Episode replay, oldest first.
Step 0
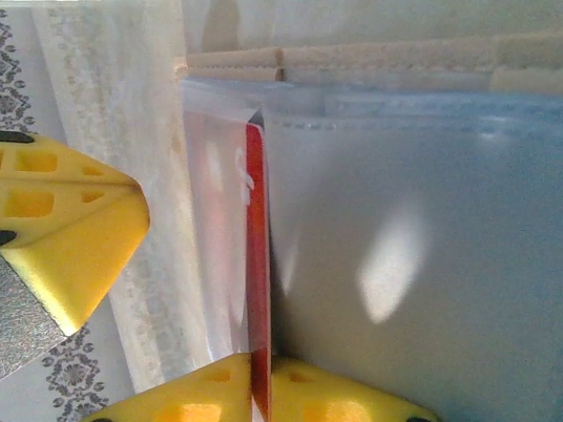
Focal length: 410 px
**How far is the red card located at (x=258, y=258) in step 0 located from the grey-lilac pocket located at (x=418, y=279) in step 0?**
Roughly 1.5 inches.

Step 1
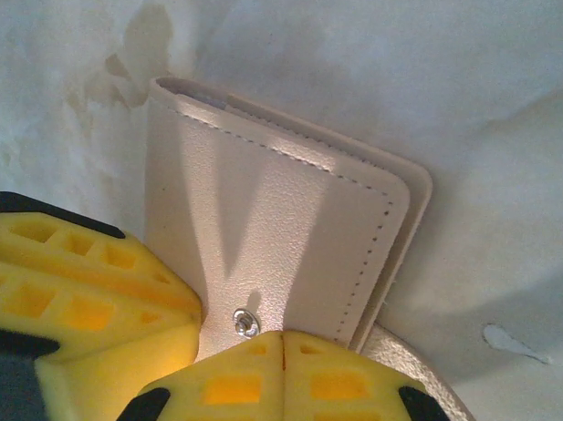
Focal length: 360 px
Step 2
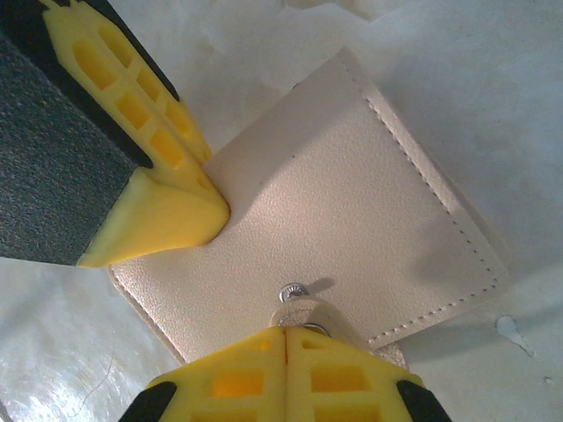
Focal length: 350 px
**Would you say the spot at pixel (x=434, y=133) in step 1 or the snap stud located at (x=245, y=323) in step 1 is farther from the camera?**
The snap stud located at (x=245, y=323) in step 1.

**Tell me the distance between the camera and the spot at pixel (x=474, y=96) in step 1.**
Roughly 2.6 inches.

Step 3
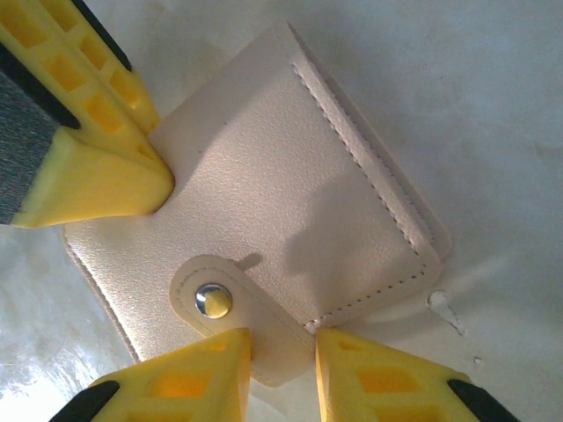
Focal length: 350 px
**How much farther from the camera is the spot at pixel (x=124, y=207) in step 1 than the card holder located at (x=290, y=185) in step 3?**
2.4 inches.

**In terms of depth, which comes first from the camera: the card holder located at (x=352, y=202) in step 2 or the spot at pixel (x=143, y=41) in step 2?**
The card holder located at (x=352, y=202) in step 2.

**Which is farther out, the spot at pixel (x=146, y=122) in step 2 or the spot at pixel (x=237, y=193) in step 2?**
The spot at pixel (x=237, y=193) in step 2.

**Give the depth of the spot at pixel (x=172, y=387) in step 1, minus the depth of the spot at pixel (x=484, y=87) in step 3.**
-0.8 inches.

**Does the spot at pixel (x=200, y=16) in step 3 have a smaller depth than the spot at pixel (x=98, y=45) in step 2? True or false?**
False.

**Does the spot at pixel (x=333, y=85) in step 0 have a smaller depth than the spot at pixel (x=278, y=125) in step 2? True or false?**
True.

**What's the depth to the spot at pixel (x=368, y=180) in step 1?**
Roughly 2.8 inches.

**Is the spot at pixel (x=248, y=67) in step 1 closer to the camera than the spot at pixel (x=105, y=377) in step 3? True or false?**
False.

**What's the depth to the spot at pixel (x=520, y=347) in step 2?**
Roughly 3.8 inches.

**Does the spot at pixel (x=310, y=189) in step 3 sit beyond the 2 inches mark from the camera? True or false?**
True.

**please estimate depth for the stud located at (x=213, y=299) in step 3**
Roughly 3.8 inches.

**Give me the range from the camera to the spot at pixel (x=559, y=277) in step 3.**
Roughly 3.1 inches.

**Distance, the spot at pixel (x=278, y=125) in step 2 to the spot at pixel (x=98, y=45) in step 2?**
Roughly 1.8 inches.

